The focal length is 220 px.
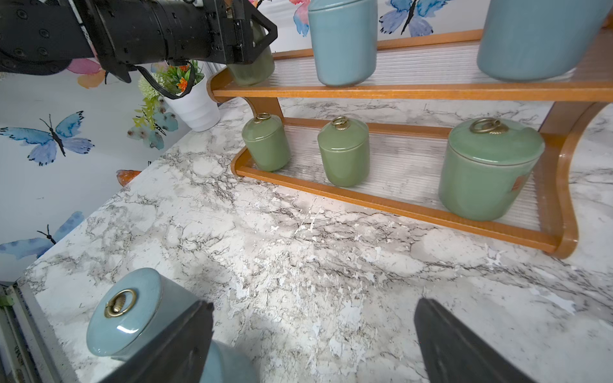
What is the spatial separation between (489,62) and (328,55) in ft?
0.503

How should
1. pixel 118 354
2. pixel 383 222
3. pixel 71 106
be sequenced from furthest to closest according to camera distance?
pixel 71 106 → pixel 383 222 → pixel 118 354

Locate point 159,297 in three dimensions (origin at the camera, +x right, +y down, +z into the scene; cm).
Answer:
(-15.3, 10.3, 22.7)

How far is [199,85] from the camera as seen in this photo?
0.572 m

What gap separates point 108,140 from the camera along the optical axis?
578 mm

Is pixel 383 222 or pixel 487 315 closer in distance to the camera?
pixel 487 315

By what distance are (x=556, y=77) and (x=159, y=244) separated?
1.810 feet

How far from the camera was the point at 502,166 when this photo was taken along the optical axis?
7.89 inches

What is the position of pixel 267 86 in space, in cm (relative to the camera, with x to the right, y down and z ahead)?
(-5.9, -14.9, 33.0)

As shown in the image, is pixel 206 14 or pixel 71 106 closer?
pixel 206 14

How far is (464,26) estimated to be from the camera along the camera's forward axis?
39.4 cm

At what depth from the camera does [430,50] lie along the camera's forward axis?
0.907 feet

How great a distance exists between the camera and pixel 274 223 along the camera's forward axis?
0.359m

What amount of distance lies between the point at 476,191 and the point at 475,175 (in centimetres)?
2.0

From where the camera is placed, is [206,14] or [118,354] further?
[206,14]

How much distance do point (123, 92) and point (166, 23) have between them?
494mm

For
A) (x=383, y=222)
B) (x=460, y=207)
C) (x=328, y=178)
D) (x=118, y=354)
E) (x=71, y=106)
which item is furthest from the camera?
(x=71, y=106)

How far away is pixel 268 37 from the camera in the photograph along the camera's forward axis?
1.039 feet

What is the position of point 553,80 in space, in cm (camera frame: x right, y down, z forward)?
(20.4, -8.5, 17.5)

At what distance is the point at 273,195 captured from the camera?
1.317 ft

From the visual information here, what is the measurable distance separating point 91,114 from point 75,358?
51.0cm

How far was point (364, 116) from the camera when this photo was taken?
19.25 inches

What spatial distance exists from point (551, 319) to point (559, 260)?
0.209ft
